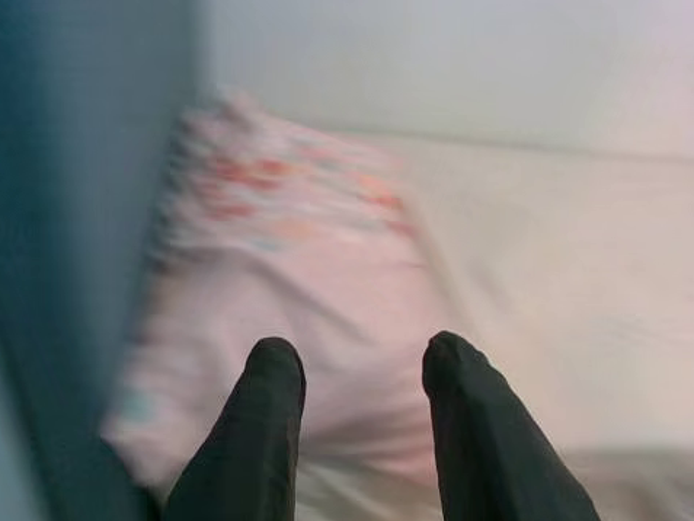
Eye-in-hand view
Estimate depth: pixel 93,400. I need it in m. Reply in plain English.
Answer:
In this image, the depth of pixel 93,400 is roughly 0.477 m.
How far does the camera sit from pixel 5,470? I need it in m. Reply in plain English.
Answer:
The depth of pixel 5,470 is 0.479 m.
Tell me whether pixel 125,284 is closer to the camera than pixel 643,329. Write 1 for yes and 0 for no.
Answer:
1
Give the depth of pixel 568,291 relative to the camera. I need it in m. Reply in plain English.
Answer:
Relative to the camera, pixel 568,291 sits at a depth of 0.888 m.
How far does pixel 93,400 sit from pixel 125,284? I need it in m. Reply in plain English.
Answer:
The actual distance between pixel 125,284 and pixel 93,400 is close to 0.121 m.
